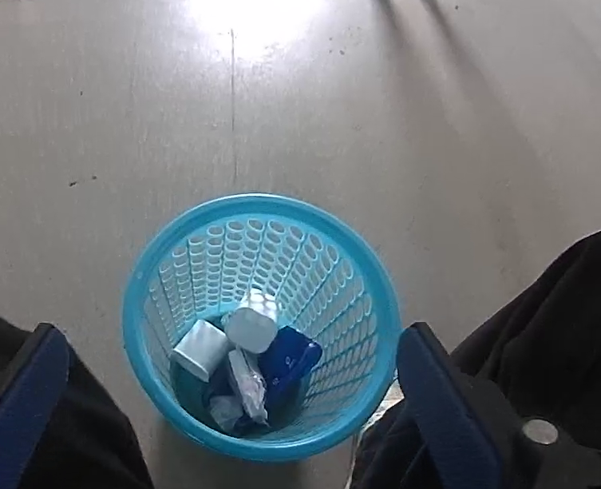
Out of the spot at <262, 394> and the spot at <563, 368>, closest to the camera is the spot at <563, 368>.
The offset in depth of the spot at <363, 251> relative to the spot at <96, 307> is -14 centimetres.
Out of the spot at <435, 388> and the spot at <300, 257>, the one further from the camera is the spot at <300, 257>.
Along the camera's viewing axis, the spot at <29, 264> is 64 centimetres out.
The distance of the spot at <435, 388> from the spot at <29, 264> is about 68 centimetres.
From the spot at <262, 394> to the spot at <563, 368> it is 40 centimetres.
